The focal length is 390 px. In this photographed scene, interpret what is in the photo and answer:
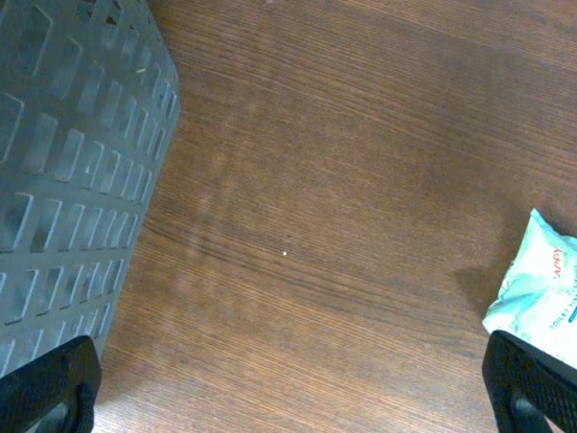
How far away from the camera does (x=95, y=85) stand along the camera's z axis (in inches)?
8.68

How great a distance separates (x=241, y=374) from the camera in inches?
13.52

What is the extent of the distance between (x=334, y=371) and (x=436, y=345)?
91 millimetres

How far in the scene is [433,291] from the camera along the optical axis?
0.339m

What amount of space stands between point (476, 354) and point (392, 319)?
0.077 metres

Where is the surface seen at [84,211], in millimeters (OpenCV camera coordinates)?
(-128, -3, 247)

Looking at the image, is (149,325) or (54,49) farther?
(149,325)

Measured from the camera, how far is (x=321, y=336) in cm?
34.2

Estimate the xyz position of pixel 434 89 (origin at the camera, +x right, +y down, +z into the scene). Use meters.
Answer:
(0.136, -0.118, 0.360)

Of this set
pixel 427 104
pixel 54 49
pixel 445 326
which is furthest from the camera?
pixel 427 104

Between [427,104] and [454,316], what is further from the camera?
[427,104]

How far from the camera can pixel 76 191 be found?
0.230m

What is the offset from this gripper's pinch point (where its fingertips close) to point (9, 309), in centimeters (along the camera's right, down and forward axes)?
(-14.2, 1.3, 10.3)

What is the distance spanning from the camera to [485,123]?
353mm

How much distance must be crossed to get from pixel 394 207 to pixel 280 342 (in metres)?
0.157

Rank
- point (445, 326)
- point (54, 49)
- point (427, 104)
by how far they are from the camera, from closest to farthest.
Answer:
point (54, 49) < point (445, 326) < point (427, 104)

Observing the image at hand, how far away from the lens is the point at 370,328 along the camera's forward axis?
340 mm

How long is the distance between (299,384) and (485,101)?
30.5 centimetres

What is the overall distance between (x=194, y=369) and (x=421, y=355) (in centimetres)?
20.0

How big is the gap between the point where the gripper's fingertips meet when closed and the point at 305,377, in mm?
267

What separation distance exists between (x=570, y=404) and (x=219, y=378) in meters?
0.318

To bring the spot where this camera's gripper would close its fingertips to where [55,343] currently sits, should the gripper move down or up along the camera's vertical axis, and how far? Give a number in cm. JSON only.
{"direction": "down", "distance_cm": 5.0}

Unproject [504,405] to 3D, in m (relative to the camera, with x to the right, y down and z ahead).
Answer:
(0.048, 0.042, 0.086)

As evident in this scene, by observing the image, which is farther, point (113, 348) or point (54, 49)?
point (113, 348)

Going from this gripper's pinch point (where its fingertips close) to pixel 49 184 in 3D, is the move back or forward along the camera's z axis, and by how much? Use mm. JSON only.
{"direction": "forward", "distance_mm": 109}

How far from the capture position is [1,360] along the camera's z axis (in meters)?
0.204

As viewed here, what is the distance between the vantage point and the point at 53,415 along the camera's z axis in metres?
0.083
